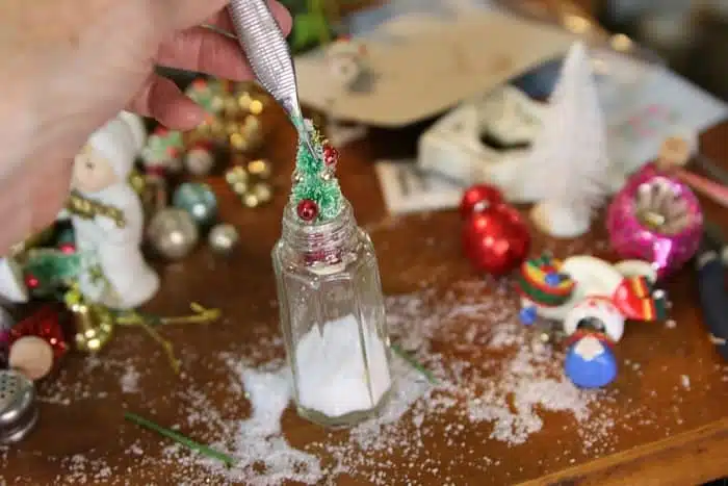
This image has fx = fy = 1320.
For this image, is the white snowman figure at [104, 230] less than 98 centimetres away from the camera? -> yes
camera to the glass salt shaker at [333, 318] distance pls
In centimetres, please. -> It's roughly 51.5 centimetres from the lens.
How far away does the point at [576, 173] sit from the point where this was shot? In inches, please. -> Looks like 23.4 inches.
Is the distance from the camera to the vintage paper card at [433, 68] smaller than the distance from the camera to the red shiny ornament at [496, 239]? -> no
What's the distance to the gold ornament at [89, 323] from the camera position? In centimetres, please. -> That's 56.6 centimetres.
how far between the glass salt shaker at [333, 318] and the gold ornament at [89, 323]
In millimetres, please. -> Looks like 117 millimetres.
